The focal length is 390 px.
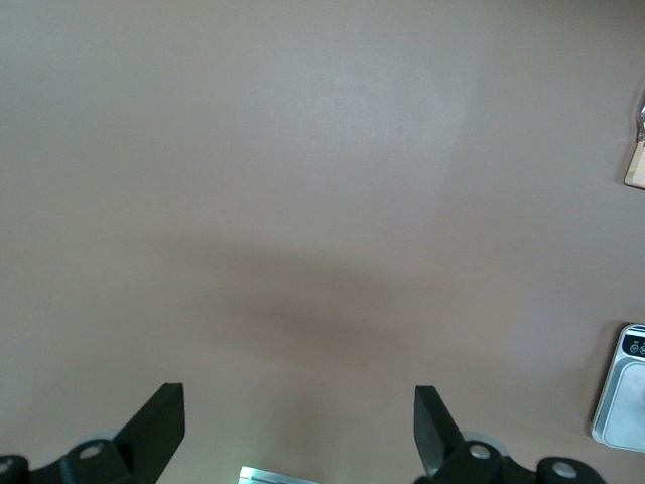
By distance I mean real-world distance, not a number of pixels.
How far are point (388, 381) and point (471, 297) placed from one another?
186 millimetres

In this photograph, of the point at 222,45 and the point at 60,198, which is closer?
the point at 222,45

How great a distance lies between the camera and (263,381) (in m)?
0.630

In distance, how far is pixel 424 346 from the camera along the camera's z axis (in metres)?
0.613

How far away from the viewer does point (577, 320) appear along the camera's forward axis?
0.600 metres

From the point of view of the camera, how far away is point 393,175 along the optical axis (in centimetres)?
56.4

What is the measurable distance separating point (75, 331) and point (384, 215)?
1.716 ft

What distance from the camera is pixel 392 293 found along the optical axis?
59.8 centimetres

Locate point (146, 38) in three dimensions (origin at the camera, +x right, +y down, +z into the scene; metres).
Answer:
(-0.247, -0.287, 0.535)

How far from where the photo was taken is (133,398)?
642 millimetres

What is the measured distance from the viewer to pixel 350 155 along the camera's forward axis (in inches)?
22.03

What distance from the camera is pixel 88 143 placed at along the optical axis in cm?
56.4

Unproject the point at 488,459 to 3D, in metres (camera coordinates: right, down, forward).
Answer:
(0.042, 0.055, 0.100)

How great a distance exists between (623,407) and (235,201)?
0.664 metres

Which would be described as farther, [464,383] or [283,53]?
[464,383]

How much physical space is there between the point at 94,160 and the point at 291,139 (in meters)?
0.293

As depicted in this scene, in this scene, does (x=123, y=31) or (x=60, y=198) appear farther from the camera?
(x=60, y=198)

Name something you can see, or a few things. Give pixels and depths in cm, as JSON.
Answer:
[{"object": "scale", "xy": [625, 403], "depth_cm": 58.8}]
